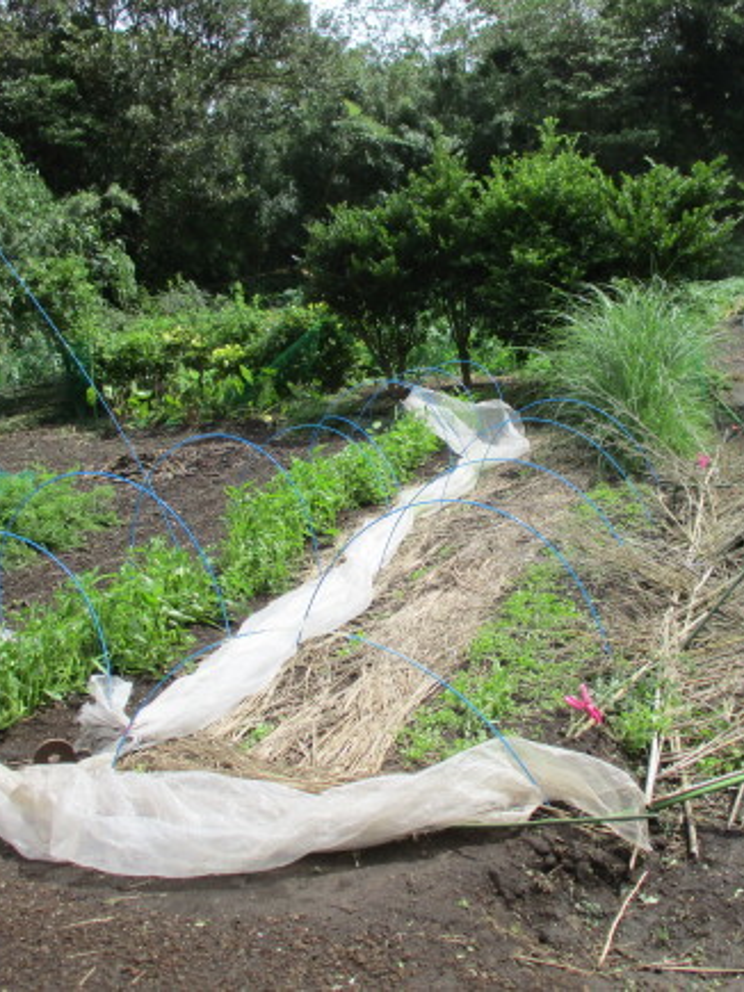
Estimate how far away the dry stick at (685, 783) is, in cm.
268.5
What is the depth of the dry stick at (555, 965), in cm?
220.5
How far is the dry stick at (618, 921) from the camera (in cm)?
236.6
